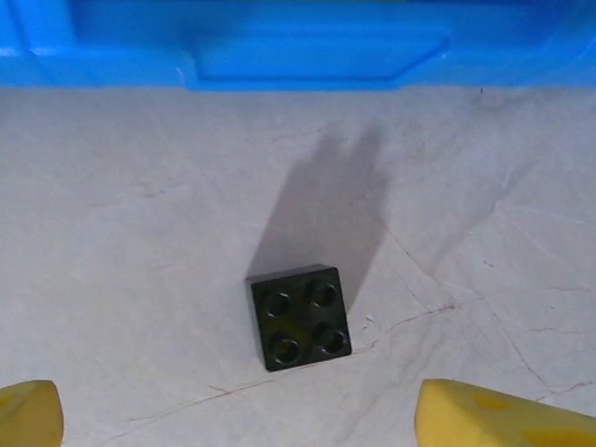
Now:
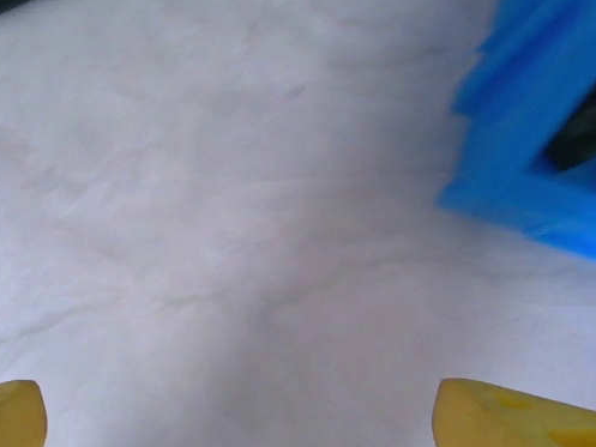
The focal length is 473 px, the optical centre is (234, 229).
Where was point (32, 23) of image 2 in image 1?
out of view
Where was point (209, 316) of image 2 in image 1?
out of view
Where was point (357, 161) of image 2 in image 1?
out of view
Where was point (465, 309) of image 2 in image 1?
out of view
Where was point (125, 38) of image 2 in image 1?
out of view
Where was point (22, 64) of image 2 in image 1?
out of view
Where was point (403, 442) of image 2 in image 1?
out of view
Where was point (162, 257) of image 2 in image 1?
out of view
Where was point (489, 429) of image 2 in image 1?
on the gripper
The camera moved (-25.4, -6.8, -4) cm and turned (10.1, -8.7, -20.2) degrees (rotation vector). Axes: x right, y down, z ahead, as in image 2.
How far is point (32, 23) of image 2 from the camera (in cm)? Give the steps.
In image 1: out of view, so can't triangulate
Depth by eye ≈ 25.8 cm
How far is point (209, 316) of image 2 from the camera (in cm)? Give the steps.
In image 1: out of view, so can't triangulate
Depth by eye ≈ 23.0 cm
